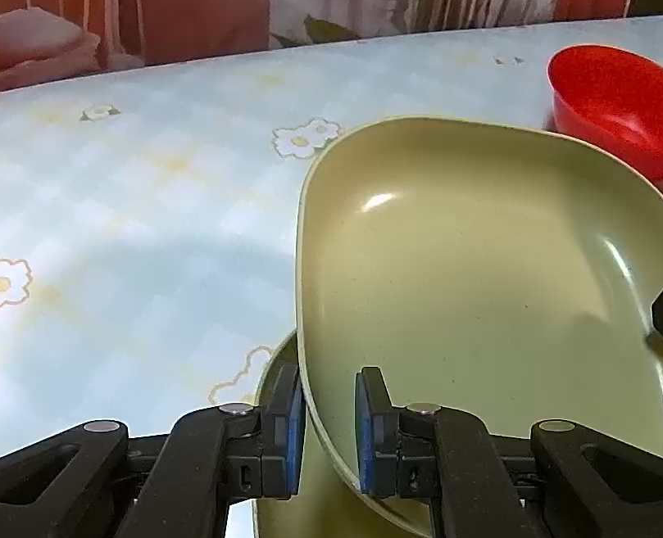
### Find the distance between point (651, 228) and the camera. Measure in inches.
7.8

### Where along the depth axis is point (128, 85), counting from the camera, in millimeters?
398

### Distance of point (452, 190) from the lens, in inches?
8.2

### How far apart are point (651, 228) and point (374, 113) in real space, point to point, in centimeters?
22.7

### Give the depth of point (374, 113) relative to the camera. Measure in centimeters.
39.0

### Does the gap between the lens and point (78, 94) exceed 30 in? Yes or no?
No

